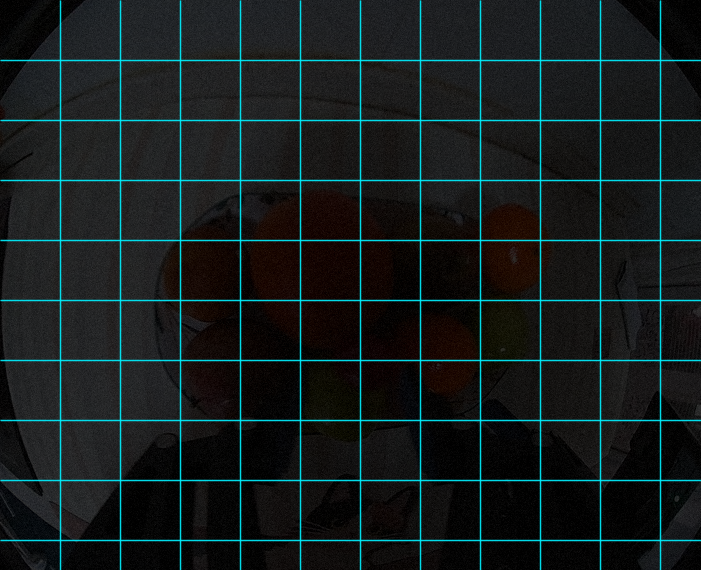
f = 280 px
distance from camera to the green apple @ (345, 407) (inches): 5.4
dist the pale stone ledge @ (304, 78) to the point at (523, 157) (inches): 10.0
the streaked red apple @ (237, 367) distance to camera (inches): 4.8
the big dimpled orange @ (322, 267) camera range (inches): 4.8
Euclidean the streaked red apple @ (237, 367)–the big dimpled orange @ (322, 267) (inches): 2.5
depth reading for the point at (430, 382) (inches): 5.7
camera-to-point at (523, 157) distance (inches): 10.1
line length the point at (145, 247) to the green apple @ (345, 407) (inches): 7.3
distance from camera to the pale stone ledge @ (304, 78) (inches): 7.1
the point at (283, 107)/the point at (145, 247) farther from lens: point at (283, 107)
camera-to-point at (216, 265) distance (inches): 5.0
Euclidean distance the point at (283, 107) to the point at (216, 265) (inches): 6.4
